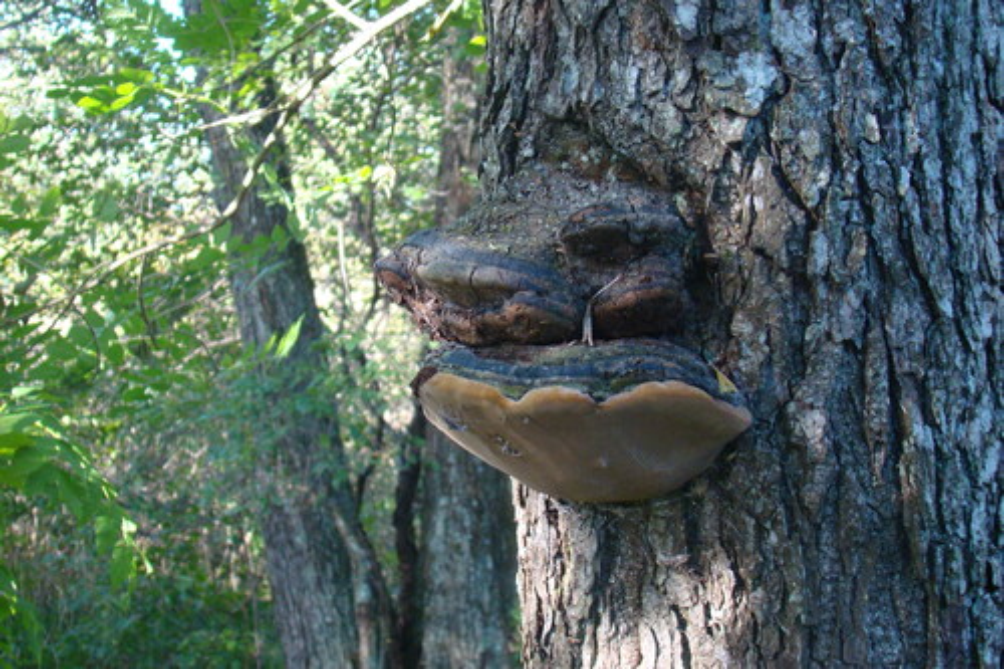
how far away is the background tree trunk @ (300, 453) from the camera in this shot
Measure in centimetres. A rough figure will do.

Its depth is about 411 cm.

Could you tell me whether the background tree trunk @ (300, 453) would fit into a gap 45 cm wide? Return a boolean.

True

